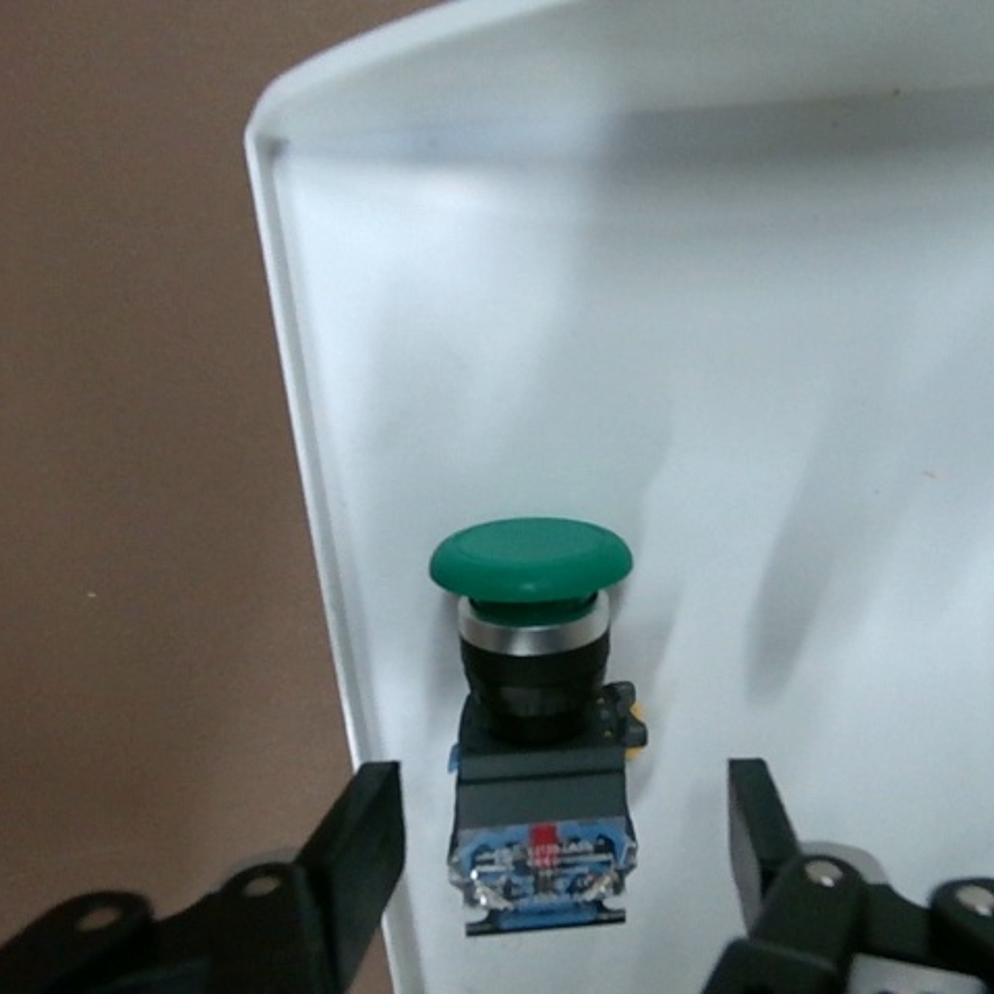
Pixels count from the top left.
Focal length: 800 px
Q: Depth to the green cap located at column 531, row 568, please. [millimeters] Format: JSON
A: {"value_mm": 184}
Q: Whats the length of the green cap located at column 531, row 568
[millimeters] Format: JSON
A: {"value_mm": 48}
